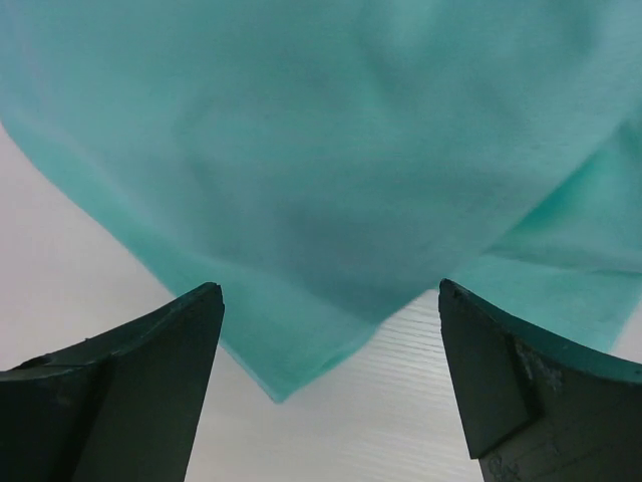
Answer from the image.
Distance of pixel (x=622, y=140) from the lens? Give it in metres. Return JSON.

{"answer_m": 0.149}

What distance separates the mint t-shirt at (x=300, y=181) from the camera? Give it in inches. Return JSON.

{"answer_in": 7.0}

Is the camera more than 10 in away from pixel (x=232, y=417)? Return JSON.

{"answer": false}

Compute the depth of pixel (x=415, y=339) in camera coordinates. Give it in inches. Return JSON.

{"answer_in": 7.2}

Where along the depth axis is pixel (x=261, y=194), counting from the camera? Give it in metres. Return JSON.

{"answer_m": 0.182}

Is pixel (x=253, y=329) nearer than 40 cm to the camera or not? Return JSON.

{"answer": true}

